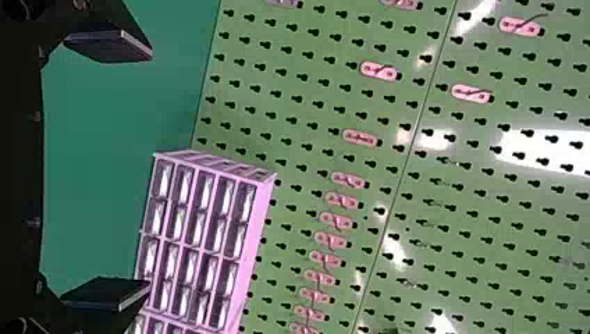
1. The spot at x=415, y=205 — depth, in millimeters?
682 millimeters.
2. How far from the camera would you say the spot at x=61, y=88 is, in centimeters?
35.0 centimeters.
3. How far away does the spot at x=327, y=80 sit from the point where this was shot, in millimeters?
688 millimeters.
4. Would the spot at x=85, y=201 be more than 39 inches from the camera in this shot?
No.
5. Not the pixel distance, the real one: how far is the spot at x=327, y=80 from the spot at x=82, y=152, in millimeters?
496 millimeters.
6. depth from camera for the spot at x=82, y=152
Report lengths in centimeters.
40.5 centimeters.
